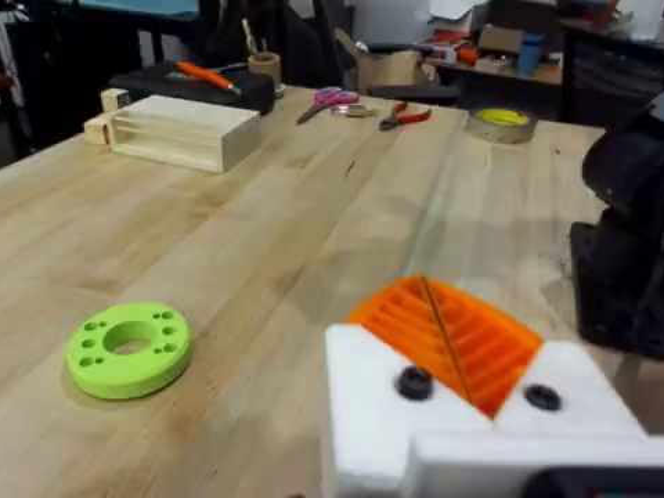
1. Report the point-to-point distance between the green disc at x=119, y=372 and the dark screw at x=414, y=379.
0.272m
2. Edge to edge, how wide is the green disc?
0.084m
